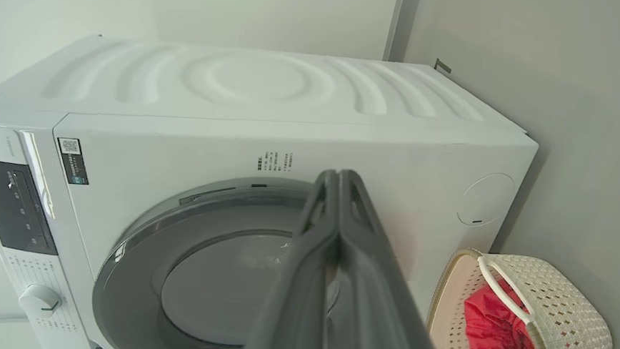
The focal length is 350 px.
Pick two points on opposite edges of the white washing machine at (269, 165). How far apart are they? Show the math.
Actual span ≈ 82.0 cm
Opposite edges: (6, 269), (463, 90)
Apparent span = √((463 - 6)² + (269 - 90)²) = 491 px
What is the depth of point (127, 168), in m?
0.444
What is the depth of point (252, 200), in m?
0.461
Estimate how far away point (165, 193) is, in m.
0.468
